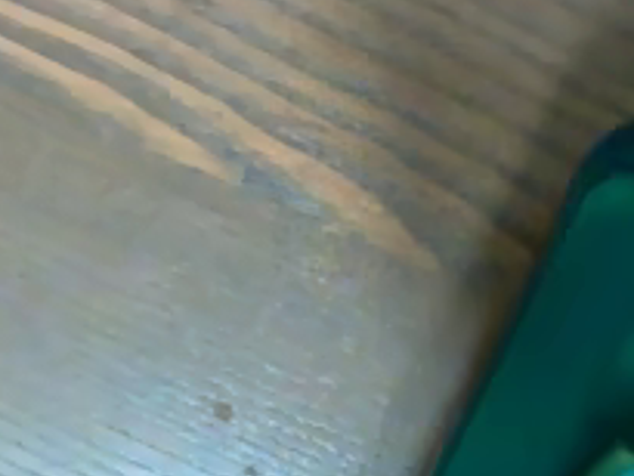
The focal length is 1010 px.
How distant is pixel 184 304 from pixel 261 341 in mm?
23

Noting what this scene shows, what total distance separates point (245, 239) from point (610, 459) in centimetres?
11.3

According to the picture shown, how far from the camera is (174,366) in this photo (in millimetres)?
277

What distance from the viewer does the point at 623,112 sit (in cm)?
28.1

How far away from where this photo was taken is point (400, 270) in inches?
10.93

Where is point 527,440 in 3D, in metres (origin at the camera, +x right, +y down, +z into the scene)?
(0.058, 0.055, 0.269)

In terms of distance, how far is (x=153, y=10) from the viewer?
0.949 ft

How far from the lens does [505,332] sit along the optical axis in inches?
10.73

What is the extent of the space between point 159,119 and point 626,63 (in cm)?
13.3

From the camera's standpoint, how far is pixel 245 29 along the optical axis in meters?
0.29

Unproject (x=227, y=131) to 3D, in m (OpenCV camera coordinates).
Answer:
(-0.023, -0.029, 0.284)

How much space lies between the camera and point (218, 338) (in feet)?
0.91

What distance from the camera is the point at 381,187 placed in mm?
281

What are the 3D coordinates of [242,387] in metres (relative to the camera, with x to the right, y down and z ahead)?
(-0.019, 0.040, 0.275)

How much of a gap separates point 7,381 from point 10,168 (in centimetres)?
5.7

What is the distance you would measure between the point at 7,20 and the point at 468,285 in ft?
0.48

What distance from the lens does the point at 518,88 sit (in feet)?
0.93

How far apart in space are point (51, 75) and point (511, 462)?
0.537 ft
